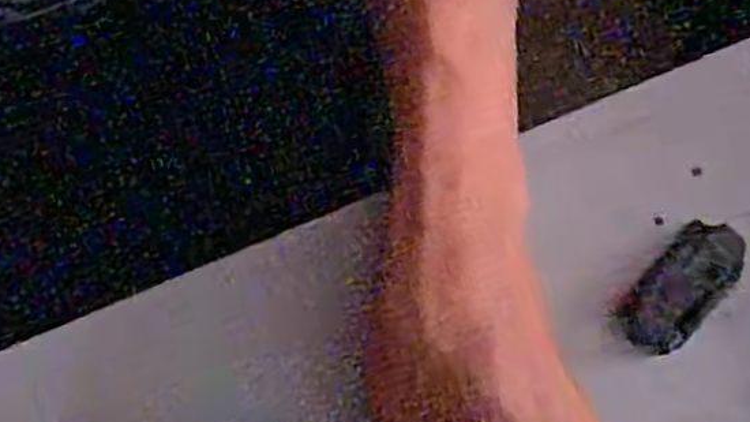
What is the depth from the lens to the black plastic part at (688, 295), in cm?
30.5
